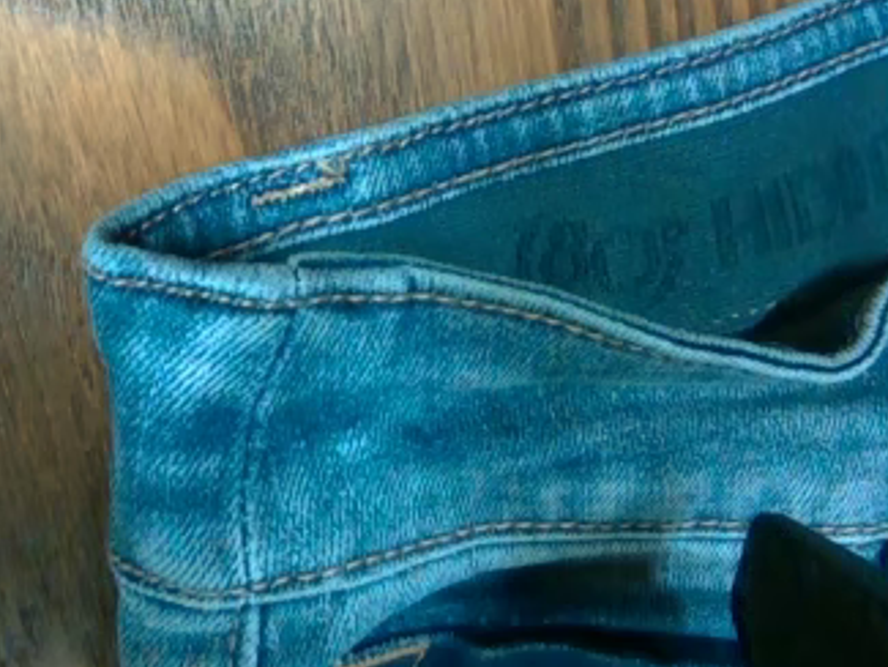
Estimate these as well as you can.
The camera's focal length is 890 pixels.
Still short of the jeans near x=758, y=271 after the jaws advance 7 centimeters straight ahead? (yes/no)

No

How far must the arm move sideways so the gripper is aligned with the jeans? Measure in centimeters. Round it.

Right by 6 centimeters

